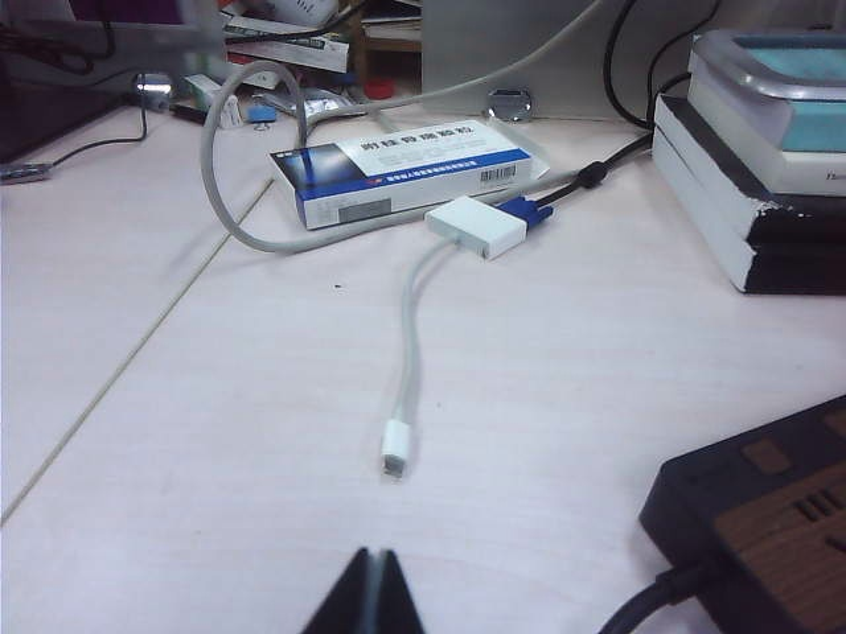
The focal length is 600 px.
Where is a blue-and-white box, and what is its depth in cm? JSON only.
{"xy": [357, 178], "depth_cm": 42.9}
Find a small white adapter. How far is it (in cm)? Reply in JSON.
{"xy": [477, 225], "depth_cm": 39.8}
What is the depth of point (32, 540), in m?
0.228
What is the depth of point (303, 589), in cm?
21.4
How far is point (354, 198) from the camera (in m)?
0.418
